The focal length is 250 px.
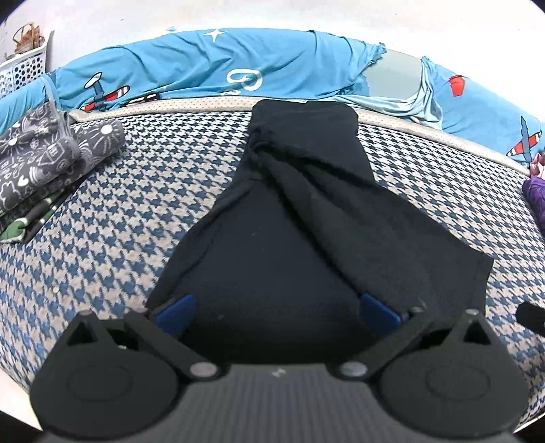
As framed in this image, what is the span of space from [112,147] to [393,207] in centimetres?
36.5

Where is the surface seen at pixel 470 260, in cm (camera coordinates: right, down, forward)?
(20.0, 2.6, 20.9)

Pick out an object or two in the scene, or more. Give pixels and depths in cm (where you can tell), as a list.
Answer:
- white basket [24,68]
- blue airplane-print sheet [211,68]: 42.7 cm
- black garment [290,222]: 23.5 cm

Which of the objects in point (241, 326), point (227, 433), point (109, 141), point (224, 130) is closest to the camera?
point (227, 433)

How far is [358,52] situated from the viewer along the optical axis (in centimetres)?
39.8

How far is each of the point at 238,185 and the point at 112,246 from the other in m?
0.149

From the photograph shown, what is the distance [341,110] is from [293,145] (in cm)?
18.7

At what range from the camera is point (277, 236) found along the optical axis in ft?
0.733

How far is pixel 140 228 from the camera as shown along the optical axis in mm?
233

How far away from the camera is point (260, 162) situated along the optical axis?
0.272m

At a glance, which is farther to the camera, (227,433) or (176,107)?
(176,107)

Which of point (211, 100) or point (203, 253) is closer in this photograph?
point (203, 253)

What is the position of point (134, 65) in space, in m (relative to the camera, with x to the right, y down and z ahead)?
(-0.333, -0.392, 0.417)

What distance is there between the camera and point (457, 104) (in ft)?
1.368

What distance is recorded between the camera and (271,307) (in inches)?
7.03

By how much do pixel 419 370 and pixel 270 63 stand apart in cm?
52.8

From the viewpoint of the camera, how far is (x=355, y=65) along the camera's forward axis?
1.337ft

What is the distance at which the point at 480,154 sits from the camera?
1.424 feet
